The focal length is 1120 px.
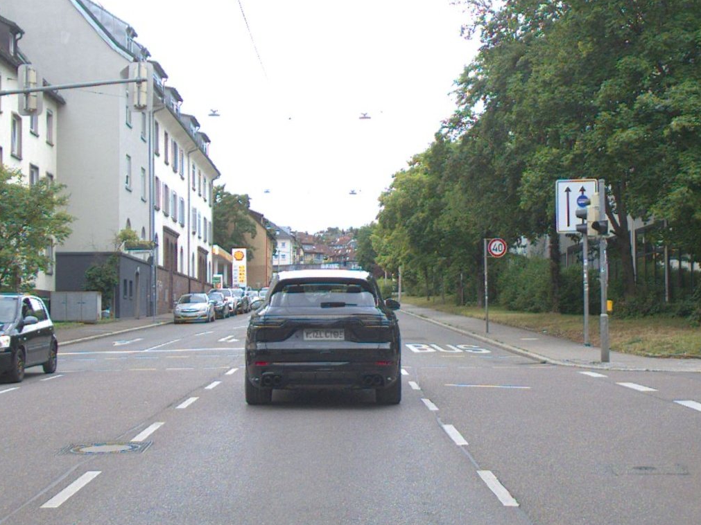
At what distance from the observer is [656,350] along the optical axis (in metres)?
23.6

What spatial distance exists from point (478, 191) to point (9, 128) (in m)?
19.7

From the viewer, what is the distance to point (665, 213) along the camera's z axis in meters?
26.2

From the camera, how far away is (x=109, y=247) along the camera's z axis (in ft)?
177

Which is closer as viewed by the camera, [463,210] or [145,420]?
[145,420]

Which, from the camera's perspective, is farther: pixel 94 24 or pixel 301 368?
pixel 94 24

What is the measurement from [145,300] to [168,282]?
8.49m

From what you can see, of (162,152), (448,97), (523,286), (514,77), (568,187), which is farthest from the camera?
(162,152)

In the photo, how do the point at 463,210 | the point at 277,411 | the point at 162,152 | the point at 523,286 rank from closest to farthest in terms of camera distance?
the point at 277,411 < the point at 463,210 < the point at 523,286 < the point at 162,152

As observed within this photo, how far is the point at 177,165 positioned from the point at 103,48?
1917 cm

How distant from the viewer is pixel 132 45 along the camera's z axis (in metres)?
57.5

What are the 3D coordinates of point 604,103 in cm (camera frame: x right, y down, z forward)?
(643, -383, 2815)

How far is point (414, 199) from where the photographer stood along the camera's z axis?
70719 millimetres

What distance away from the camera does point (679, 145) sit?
3108 centimetres

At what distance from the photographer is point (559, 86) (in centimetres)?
3049

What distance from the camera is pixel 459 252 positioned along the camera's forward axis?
59.1 metres

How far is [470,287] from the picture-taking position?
237 ft

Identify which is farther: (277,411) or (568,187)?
(568,187)

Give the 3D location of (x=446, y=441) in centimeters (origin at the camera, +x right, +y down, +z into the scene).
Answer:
(91, 163, 1064)

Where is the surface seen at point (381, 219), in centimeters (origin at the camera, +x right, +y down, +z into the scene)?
(205, -262, 7251)

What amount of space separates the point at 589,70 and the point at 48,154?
99.0 feet

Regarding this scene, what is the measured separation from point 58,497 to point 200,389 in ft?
29.0

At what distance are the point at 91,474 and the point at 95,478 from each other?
0.14 metres
